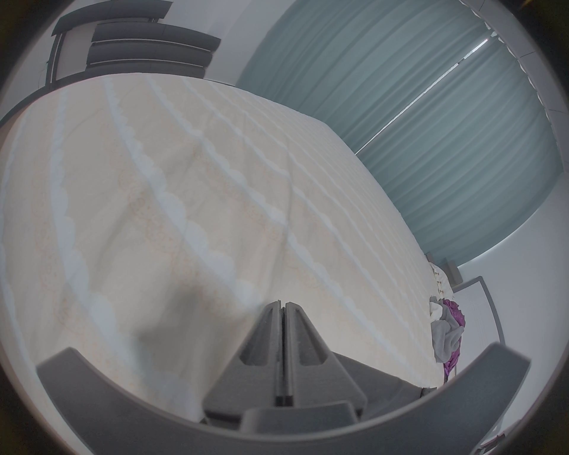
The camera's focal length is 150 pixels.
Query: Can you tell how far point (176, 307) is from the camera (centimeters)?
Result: The depth is 7.5 centimeters.
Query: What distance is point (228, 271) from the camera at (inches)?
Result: That's 4.2 inches.
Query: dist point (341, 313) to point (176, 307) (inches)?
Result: Best guess: 6.2 inches.
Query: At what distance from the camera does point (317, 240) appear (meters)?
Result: I'd say 0.190 meters.
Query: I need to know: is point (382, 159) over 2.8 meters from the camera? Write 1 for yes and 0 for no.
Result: 0
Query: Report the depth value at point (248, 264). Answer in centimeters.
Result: It's about 11.9 centimeters away.
